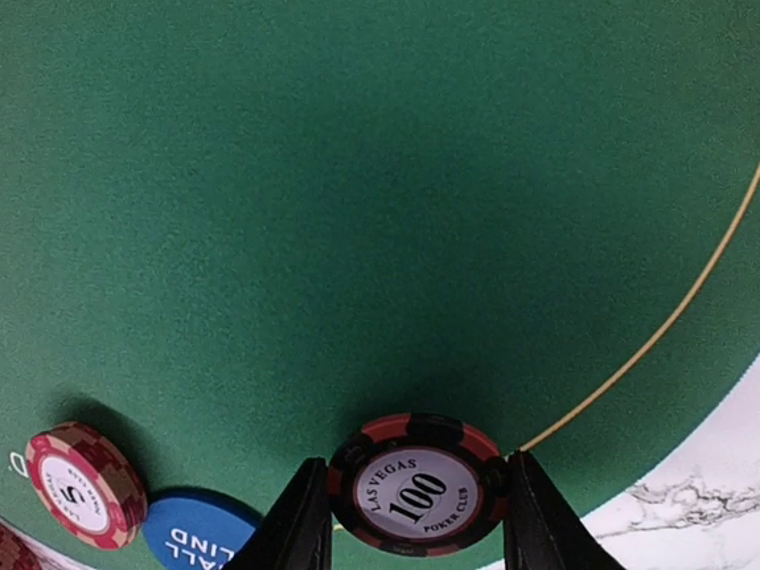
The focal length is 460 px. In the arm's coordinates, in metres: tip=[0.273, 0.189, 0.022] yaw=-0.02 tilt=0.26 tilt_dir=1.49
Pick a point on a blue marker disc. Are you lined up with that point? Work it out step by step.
Blue marker disc: pixel (194, 529)
Spot straight below the gripper: (417, 479)
Gap right in the image ~ -0.065 m
Gap up in the image ~ -0.031 m
Image right, in the arm's axes = (cos(yaw), sin(yaw)) = (cos(-0.02), sin(-0.02)) = (1.000, -0.020)
Image up, in the arm's axes = (-sin(yaw), cos(yaw)) = (0.020, 1.000)
Move = gap right * image right + gap up * image up = -0.065 * (1.000, -0.020) + (-0.031) * (0.020, 1.000) = (-0.066, -0.030) m
New position = tip + move = (0.273, 0.189) + (-0.066, -0.030) = (0.207, 0.159) m
Distance to move = sqrt((-0.066)**2 + (-0.030)**2) = 0.072 m
Lined up (within 0.02 m)? 0.072 >= 0.02, so no
